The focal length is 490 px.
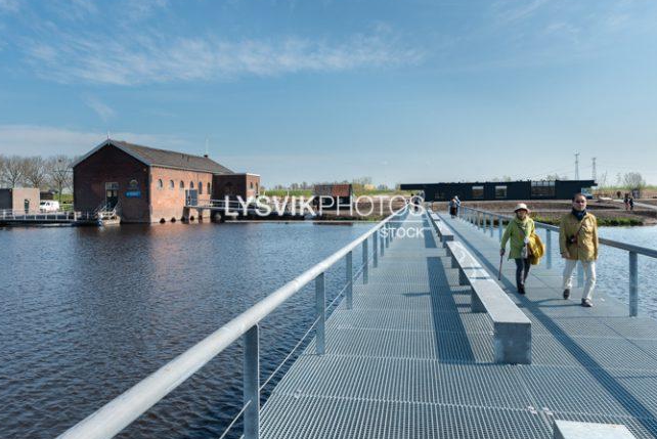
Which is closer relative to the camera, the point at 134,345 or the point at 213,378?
the point at 213,378

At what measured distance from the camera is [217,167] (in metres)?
62.9

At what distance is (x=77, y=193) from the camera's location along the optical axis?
1932 inches

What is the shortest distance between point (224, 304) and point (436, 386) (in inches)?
327

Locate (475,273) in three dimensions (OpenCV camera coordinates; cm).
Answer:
(194, 72, 637)

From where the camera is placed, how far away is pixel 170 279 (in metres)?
15.1

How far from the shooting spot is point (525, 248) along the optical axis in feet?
23.9

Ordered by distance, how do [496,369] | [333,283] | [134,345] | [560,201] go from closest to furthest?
[496,369] < [134,345] < [333,283] < [560,201]

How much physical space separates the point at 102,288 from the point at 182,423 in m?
9.61

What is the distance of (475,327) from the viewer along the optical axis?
5.53 m

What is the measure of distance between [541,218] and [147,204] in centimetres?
3615

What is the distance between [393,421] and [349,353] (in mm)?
1429

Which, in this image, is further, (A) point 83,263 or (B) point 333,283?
(A) point 83,263

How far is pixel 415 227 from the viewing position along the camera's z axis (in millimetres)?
20248

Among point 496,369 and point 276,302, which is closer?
point 276,302

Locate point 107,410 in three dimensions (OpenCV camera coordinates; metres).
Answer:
(-0.64, 0.55, 1.42)

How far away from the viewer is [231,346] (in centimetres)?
814

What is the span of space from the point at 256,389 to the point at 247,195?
56.4 m

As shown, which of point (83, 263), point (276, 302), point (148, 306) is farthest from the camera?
point (83, 263)

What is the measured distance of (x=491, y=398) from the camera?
3628 millimetres

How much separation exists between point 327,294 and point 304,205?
43833mm

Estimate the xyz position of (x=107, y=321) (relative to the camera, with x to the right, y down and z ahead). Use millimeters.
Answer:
(-4547, 2112, 10095)

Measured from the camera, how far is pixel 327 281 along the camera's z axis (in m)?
13.7
